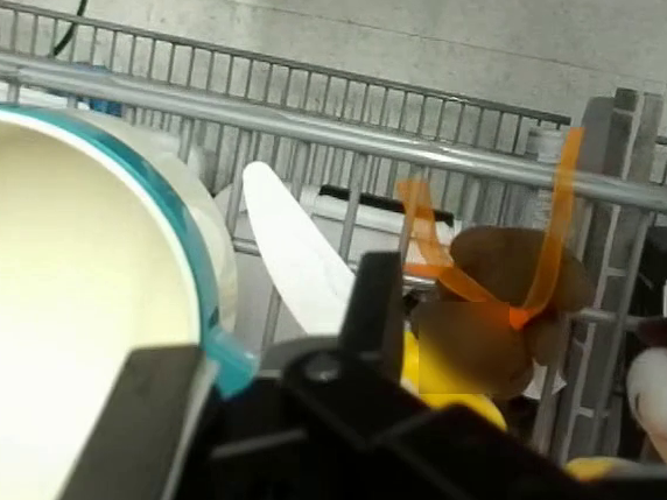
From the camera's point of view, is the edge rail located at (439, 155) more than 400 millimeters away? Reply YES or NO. NO.
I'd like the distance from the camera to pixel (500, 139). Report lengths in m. Its depth is about 0.904 meters.
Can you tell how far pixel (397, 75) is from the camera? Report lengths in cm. About 100.9 centimeters from the camera.
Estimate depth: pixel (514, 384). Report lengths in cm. I'd say 28.2 centimeters.
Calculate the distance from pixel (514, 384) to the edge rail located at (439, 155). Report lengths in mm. Close to 81 millimeters.
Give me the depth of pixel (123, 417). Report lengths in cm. Somewhere near 10.7 centimeters.
